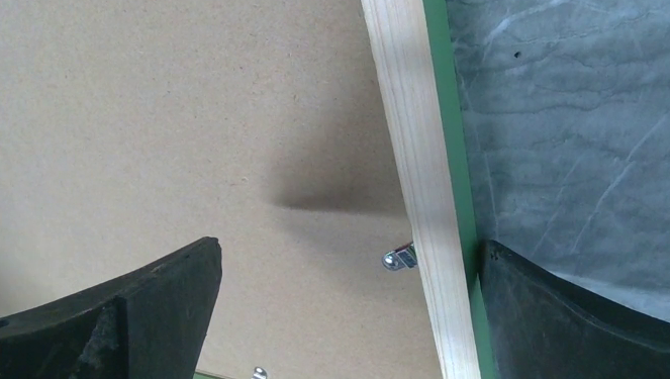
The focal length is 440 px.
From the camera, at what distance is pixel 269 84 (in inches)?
5.84

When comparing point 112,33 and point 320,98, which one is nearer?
point 320,98

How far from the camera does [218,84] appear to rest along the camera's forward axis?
0.158m

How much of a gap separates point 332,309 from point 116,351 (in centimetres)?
11.3

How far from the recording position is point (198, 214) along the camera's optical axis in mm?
200

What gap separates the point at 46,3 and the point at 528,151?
7.27 inches

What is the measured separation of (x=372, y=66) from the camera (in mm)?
128

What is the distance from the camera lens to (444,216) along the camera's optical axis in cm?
12.9

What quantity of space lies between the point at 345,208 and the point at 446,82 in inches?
2.46

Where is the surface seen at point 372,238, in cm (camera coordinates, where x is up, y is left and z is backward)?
(-1.8, -1.4, -16.2)

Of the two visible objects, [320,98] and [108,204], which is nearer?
[320,98]

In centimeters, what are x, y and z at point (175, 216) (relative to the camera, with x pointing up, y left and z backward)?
(-1.3, 7.4, -20.8)

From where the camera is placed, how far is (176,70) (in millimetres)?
164

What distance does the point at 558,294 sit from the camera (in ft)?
0.296

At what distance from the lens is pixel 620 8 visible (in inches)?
3.82

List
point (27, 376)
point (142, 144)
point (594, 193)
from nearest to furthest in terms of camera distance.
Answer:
point (27, 376) → point (594, 193) → point (142, 144)

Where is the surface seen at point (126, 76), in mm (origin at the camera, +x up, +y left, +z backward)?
(44, 81, -177)

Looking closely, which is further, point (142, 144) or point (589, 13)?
point (142, 144)

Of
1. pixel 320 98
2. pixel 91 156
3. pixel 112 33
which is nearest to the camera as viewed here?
pixel 320 98

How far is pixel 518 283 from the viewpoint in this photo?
4.18 inches

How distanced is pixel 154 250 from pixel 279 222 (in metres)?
0.088

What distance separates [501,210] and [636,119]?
0.046 meters

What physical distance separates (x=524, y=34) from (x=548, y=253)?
0.071 meters
